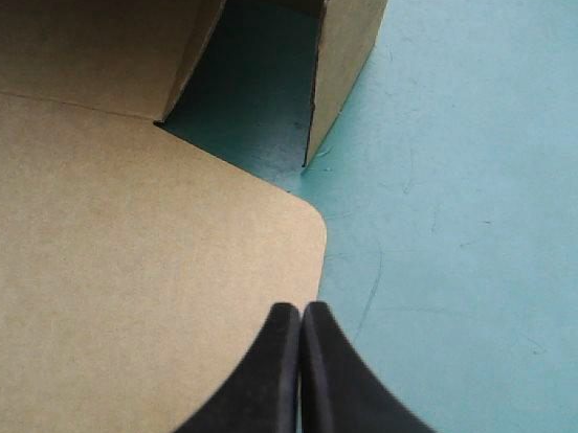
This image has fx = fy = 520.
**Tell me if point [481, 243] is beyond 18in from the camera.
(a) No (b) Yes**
(a)

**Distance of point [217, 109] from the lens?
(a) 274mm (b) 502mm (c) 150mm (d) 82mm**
(a)

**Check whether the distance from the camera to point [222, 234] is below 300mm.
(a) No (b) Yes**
(b)

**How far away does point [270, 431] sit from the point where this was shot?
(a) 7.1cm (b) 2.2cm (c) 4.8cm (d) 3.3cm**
(a)

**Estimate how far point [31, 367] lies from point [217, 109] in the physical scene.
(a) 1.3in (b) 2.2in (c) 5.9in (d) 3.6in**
(c)

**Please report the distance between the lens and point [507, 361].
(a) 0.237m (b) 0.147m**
(a)

